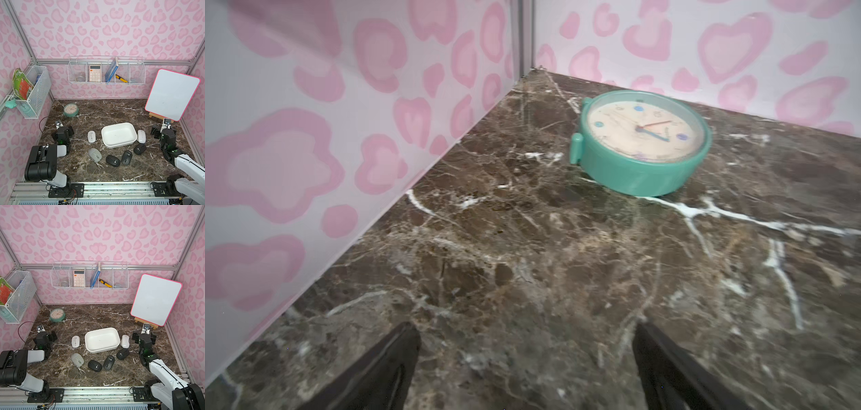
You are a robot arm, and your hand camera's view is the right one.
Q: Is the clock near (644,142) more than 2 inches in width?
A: Yes
